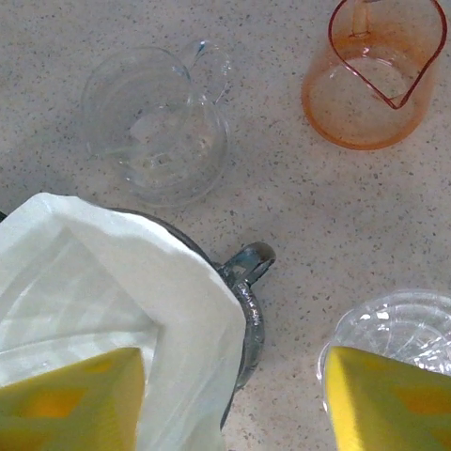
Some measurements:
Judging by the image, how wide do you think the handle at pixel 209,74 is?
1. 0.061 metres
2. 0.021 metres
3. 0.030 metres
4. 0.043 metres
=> 4
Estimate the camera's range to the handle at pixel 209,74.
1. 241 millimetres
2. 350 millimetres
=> 2
